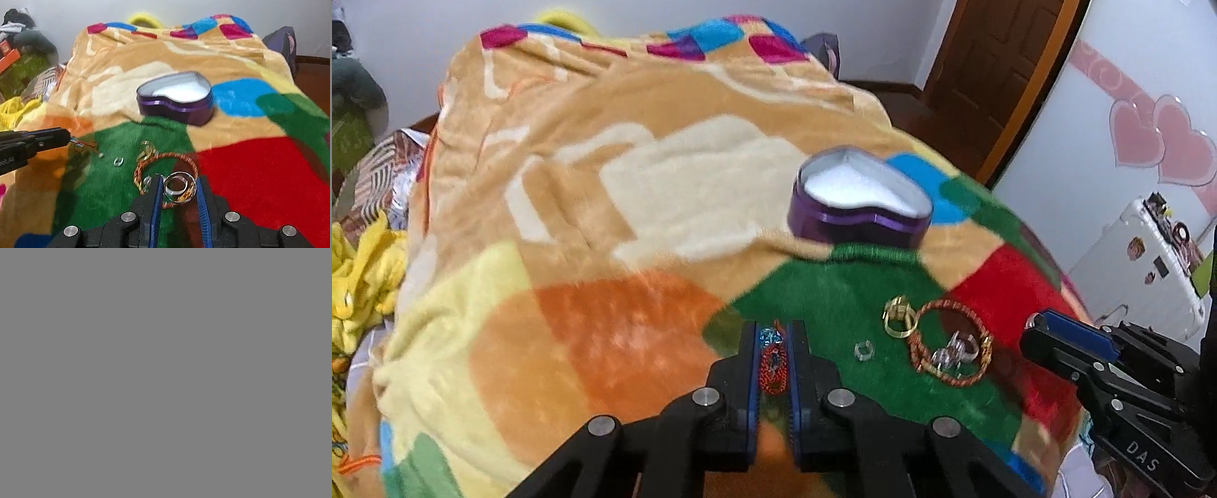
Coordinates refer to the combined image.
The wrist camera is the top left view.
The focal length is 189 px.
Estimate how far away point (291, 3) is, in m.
1.037
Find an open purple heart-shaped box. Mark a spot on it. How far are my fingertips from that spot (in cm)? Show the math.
Where the fingertips would meet: pixel (178, 186), depth ~ 12.9 cm
Open purple heart-shaped box: pixel (176, 103), depth ~ 20.9 cm
Ahead = object depth - fingertip depth = 20.9 - 12.9 = 8.0 cm
Right of the fingertips ~ -0.1 cm
Down from the fingertips ~ -7.1 cm
Distance = sqrt(ahead**2 + right**2 + down**2) = sqrt(8.0**2 + (-0.1)**2 + (-7.1)**2) = 10.7 cm
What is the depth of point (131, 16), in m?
1.264
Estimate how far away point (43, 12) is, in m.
1.131
